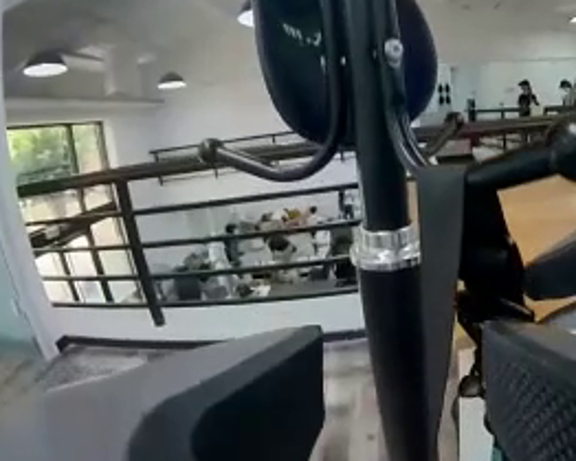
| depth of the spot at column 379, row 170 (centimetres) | 18.0 |
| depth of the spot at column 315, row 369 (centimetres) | 12.0 |
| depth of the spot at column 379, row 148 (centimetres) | 17.7 |
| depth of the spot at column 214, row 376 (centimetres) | 9.1 |
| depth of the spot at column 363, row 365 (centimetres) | 160.5 |
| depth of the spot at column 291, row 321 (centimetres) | 186.8 |
